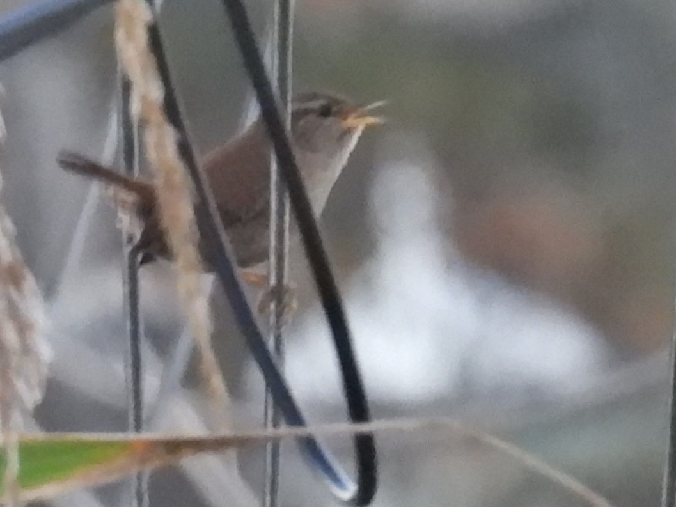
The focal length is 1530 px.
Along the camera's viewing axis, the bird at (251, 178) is 17.7 inches out.
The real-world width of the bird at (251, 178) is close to 1.7 inches.
